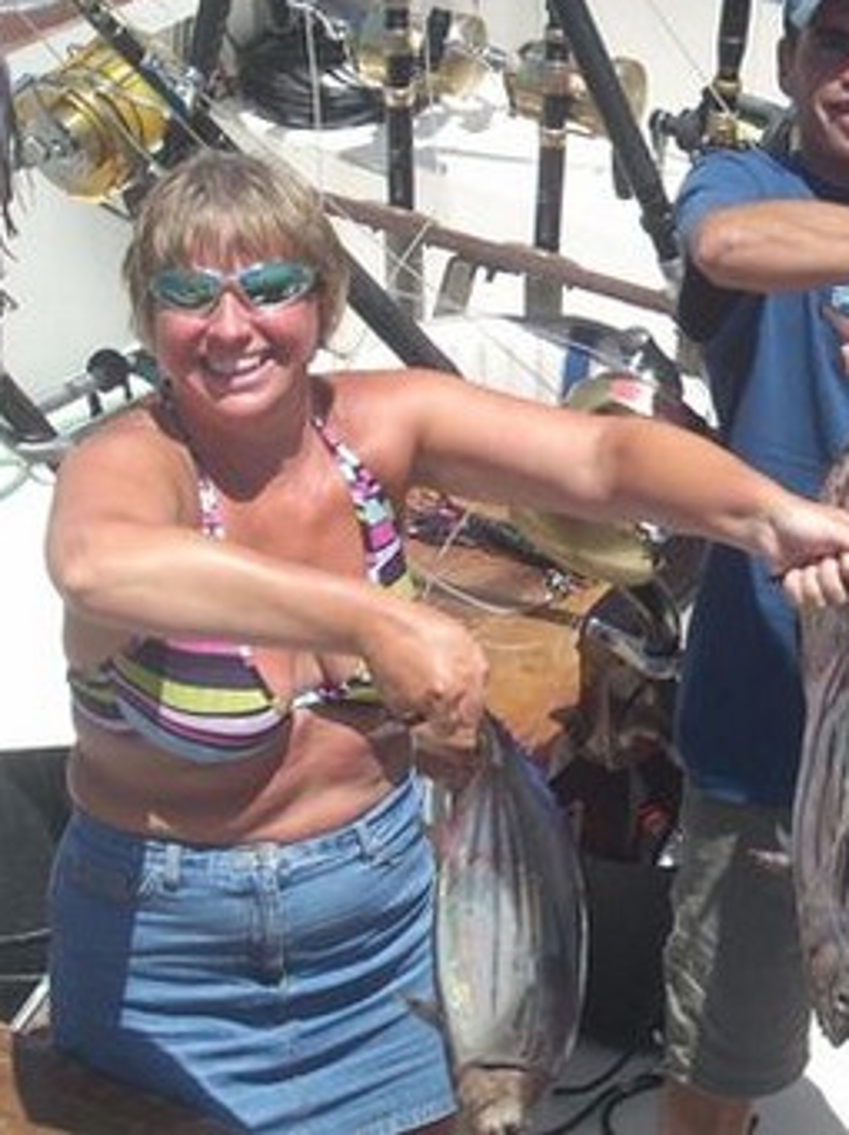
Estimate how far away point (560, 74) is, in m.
5.218
